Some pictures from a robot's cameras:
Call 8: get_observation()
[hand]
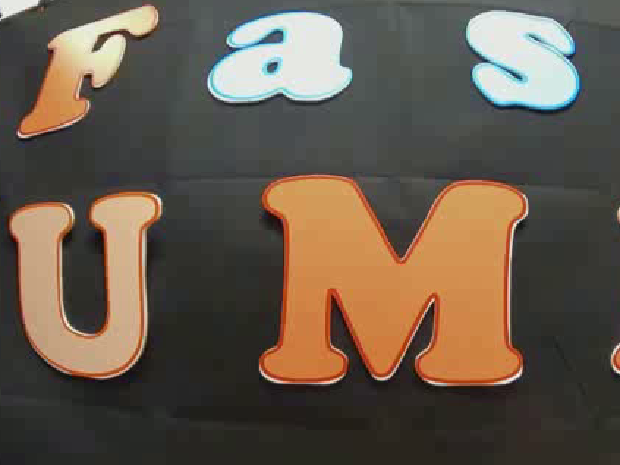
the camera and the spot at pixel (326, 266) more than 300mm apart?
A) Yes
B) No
A
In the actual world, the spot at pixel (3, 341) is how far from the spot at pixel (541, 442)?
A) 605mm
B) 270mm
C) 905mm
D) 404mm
C
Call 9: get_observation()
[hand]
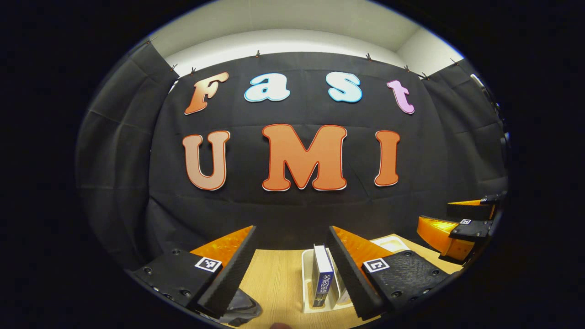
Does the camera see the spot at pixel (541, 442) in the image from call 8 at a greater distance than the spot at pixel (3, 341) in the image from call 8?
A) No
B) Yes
A
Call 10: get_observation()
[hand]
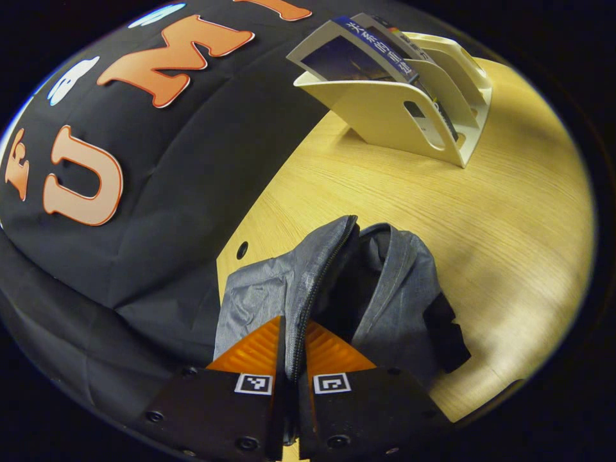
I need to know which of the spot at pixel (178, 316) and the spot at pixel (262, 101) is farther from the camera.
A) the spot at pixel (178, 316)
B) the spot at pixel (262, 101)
A
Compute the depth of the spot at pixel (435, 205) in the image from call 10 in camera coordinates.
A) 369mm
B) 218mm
B
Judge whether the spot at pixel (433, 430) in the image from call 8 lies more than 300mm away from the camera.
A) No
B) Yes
B
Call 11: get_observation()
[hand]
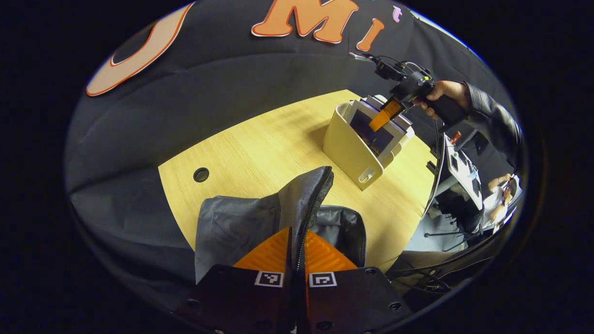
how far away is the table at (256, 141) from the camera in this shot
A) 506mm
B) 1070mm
A
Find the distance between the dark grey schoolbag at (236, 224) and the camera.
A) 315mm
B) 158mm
A
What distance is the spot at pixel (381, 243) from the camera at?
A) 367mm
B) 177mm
A
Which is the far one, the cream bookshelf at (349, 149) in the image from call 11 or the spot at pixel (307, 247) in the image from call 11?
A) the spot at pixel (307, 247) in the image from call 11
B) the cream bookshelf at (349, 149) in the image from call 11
B
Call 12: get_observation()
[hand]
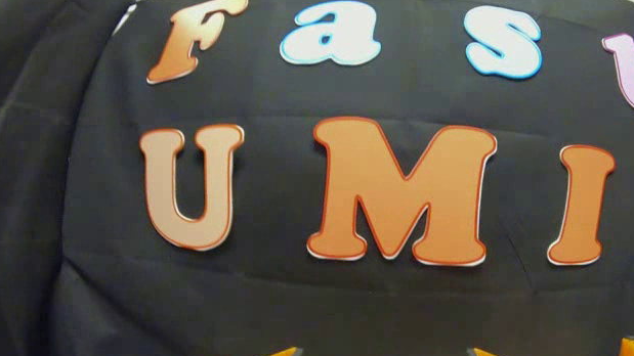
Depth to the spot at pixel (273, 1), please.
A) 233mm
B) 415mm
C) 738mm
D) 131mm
C
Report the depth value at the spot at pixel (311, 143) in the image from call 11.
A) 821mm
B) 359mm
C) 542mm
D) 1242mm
C
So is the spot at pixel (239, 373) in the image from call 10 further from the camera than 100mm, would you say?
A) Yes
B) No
B
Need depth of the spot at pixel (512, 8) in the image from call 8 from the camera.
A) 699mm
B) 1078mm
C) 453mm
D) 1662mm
A
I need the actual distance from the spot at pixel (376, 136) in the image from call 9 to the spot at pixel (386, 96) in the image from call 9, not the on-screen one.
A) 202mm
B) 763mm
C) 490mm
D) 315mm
D
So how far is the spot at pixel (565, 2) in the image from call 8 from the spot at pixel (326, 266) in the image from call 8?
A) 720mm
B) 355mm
A
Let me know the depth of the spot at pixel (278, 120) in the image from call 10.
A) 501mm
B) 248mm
A
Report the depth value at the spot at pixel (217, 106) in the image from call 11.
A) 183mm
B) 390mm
B
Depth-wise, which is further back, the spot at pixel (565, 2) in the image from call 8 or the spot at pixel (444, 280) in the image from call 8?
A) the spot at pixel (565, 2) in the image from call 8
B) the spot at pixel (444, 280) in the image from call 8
A
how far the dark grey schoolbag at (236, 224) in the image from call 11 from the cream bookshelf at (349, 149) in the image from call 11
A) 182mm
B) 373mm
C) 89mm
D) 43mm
B
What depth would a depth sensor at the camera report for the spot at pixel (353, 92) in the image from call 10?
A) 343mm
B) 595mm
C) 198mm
C
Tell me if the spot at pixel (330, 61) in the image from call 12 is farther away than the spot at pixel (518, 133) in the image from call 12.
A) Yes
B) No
A
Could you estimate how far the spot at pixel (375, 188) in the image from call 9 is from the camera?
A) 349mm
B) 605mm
B
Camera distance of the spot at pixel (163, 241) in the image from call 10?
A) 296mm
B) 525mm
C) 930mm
B
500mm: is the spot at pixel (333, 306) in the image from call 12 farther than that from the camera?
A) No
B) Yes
B
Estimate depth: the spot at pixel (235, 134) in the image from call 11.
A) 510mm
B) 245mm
A
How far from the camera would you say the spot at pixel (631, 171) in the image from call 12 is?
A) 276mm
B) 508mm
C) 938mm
B
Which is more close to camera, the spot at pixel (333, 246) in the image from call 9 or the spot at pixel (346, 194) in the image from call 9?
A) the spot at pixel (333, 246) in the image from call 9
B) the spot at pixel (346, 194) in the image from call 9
A
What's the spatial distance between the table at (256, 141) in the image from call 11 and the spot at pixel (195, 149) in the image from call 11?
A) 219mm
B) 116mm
A
